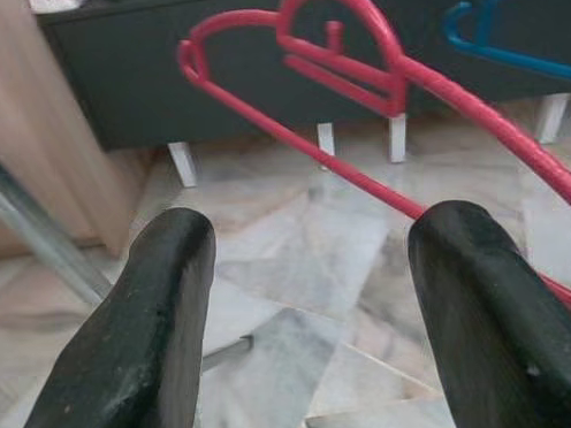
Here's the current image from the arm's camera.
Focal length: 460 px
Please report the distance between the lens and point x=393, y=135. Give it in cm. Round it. 120 cm.
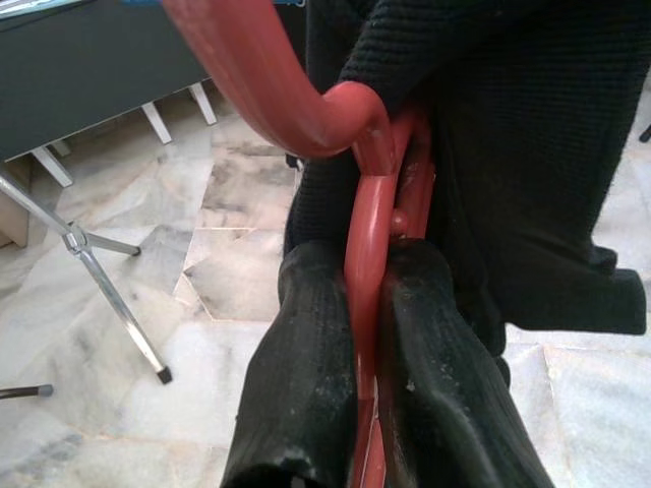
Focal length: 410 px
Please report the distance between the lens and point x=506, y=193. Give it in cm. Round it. 10 cm.
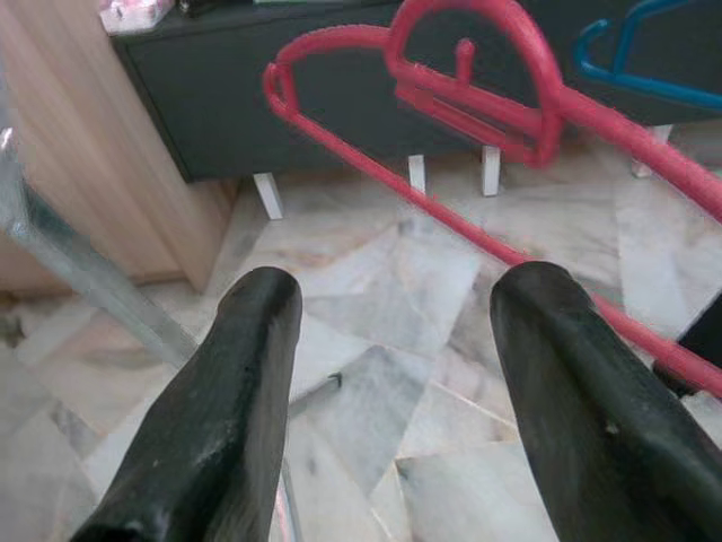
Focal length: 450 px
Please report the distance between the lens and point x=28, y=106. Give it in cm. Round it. 73 cm.
